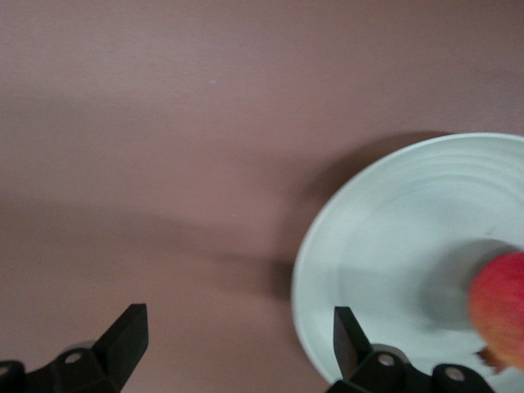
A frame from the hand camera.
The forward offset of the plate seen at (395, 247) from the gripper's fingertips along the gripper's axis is 7.4 cm.
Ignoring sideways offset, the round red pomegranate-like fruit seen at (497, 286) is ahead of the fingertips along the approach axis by 5.1 cm.
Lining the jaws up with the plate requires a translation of 11.0 cm to the right and 1.4 cm up.
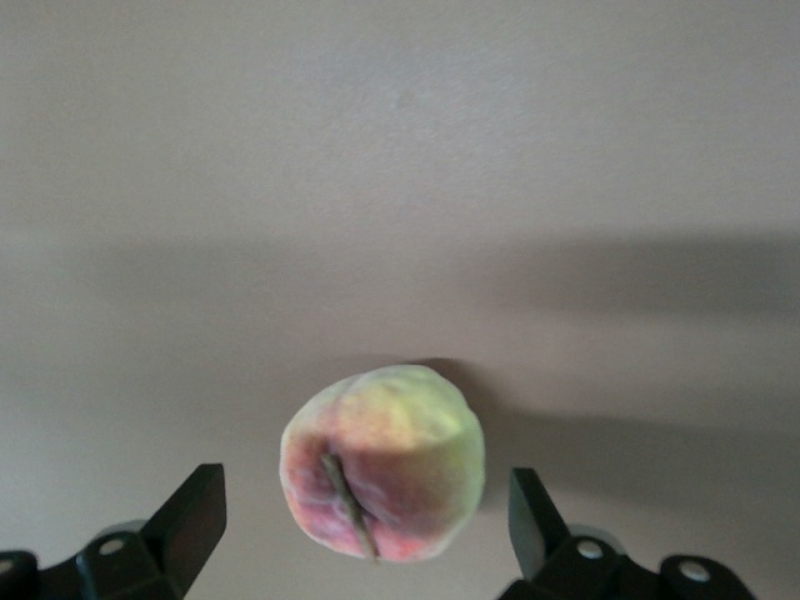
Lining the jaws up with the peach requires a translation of 0.4 cm to the right and 0.2 cm up.
